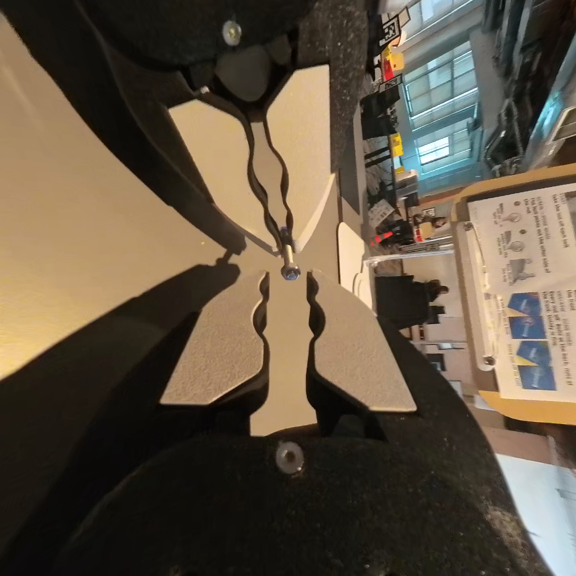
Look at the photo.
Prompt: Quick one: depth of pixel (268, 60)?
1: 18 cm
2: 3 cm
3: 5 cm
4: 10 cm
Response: 4

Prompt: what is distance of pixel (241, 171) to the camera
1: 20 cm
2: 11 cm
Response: 2

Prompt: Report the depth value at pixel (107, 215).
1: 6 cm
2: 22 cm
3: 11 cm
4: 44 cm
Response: 3

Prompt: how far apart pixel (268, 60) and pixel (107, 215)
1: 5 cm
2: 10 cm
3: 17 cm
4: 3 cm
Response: 2

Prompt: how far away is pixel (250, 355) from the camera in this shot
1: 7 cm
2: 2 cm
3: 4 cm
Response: 1

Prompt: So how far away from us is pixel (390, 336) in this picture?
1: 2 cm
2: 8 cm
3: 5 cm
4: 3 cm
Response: 2

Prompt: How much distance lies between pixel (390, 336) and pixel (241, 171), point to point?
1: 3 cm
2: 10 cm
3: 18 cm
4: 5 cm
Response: 2

